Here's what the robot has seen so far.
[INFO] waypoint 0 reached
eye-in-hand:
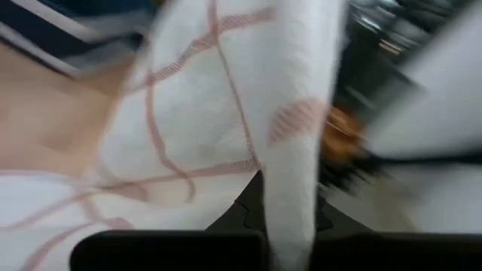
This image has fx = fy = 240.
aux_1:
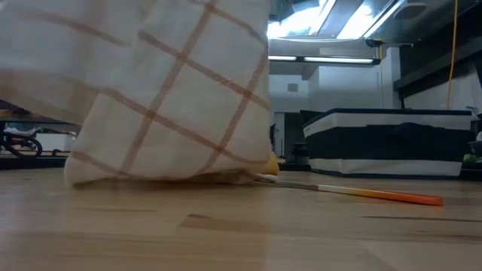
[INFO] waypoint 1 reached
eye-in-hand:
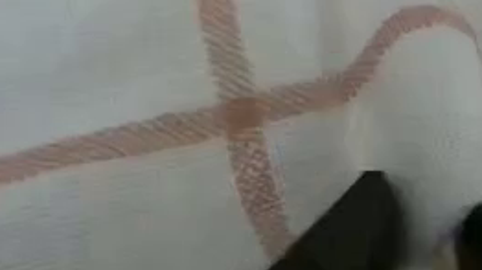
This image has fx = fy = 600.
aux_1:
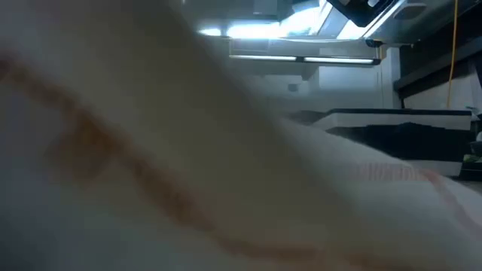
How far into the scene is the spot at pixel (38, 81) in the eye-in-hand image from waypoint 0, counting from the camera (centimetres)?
41.8 cm
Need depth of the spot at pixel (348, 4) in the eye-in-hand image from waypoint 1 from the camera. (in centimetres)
12.1 cm
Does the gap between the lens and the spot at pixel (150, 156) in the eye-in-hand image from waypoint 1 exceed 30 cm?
No
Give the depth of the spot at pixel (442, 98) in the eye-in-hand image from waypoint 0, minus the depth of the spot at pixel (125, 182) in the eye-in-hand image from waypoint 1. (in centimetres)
133.6 cm
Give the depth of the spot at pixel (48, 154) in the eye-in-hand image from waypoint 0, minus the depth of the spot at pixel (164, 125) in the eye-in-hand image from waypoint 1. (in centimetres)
22.8 cm
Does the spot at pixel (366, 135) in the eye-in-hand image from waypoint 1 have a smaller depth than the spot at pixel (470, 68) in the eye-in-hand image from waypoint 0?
Yes
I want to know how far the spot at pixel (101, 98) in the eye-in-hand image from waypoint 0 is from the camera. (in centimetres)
47.3 cm
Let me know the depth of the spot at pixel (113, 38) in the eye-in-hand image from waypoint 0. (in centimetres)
47.3 cm
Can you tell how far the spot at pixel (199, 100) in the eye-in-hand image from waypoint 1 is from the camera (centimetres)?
11.5 cm
